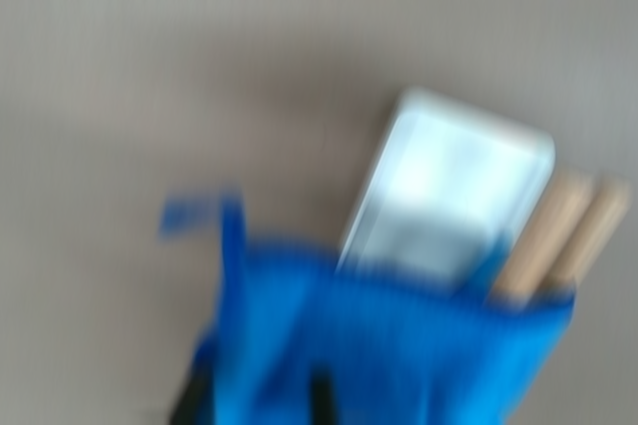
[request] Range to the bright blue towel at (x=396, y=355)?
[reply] ~8 inches
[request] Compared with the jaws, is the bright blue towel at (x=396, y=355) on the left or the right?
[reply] Right
